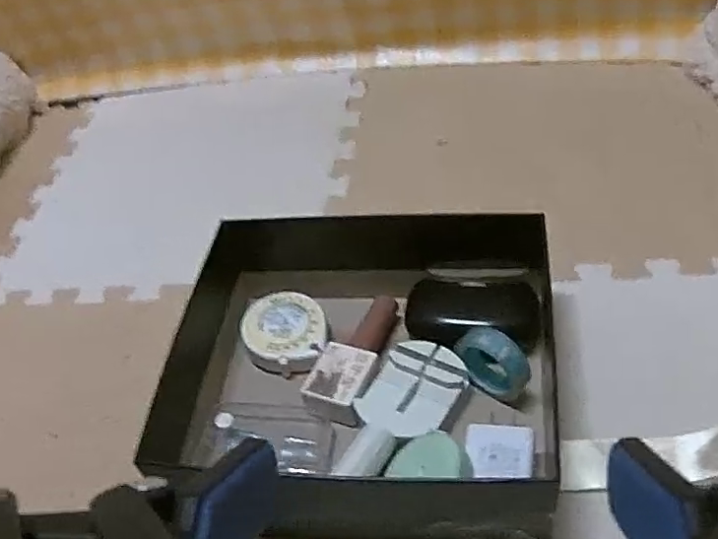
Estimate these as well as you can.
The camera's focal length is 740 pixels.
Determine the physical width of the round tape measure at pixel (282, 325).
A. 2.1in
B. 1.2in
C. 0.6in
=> A
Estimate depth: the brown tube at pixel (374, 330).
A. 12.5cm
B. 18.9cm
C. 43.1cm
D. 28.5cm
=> C
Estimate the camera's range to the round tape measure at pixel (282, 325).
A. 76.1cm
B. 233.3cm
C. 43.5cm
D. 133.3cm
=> C
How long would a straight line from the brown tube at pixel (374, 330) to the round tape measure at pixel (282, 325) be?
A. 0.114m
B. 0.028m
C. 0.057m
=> C
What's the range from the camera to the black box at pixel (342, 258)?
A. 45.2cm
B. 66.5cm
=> A
